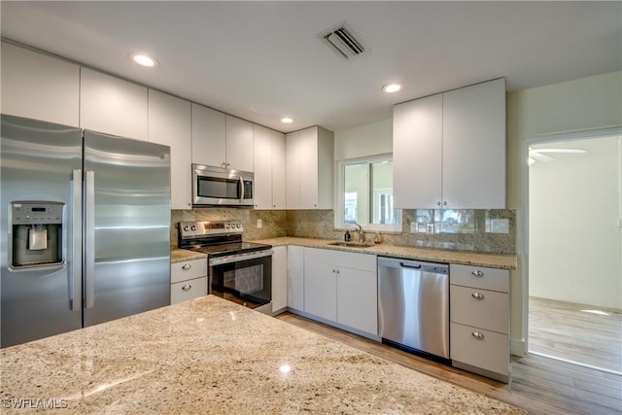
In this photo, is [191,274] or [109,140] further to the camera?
[191,274]

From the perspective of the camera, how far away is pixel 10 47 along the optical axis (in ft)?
5.34

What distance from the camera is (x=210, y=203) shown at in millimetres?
2750

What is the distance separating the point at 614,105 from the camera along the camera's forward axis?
2.08 metres

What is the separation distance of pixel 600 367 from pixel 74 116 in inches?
179

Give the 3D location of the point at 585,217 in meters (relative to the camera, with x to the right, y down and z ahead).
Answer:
(3.71, 0.13, 3.54)

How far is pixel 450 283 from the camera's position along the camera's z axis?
7.11 ft

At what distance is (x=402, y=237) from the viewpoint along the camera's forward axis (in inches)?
120

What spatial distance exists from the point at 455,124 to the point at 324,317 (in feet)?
7.88

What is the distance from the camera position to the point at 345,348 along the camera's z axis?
87 cm

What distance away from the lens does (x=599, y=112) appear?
213 centimetres

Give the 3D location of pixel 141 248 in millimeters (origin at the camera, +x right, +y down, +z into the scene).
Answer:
(-1236, 298, 1912)

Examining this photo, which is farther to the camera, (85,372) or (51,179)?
(51,179)

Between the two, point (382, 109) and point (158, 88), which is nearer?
point (158, 88)

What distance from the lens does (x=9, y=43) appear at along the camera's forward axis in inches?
64.2

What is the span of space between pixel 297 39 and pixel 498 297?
2.33 m

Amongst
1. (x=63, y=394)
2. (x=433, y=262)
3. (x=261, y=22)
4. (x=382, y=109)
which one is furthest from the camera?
(x=382, y=109)

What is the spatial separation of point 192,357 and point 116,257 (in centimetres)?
140

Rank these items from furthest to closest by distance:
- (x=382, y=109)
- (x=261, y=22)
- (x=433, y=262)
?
(x=382, y=109) → (x=433, y=262) → (x=261, y=22)

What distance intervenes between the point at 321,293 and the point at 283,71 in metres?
2.30

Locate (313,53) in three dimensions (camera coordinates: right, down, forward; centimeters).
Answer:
(2, -107, 182)

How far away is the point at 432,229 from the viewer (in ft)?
9.30

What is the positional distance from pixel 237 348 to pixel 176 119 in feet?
7.65
